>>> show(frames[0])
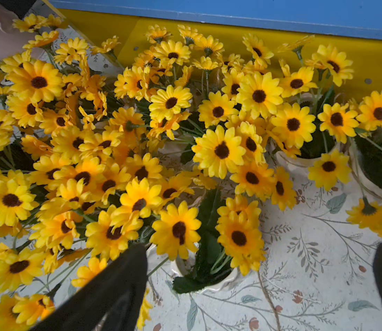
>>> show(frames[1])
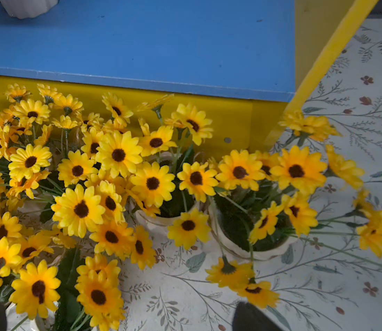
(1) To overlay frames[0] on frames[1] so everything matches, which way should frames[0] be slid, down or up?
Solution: down
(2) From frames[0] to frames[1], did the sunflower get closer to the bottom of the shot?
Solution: yes
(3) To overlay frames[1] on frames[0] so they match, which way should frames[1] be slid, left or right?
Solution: right
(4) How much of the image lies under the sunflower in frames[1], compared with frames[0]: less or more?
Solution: less
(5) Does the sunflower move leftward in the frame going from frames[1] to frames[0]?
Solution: no
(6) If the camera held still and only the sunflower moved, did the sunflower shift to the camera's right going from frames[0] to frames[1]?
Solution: no
